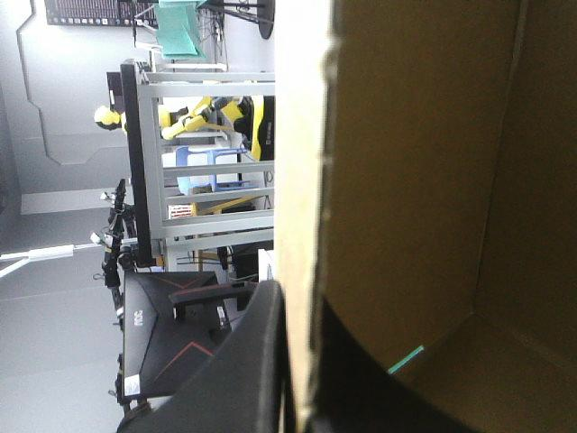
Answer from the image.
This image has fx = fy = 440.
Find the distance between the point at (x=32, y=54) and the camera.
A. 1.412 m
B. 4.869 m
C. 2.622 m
B
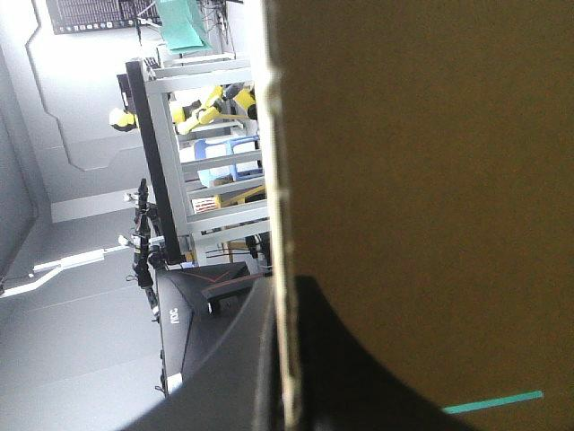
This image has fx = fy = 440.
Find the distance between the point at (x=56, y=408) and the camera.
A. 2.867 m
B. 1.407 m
A
